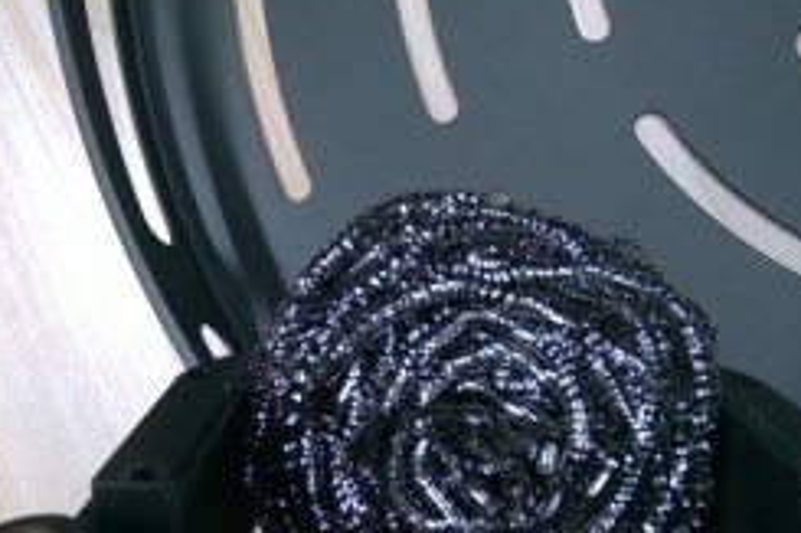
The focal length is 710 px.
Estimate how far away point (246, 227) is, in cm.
17.7
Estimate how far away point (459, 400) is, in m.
0.07
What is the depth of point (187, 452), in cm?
6.7
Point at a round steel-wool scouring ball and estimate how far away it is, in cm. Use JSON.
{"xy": [485, 377], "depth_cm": 6.7}
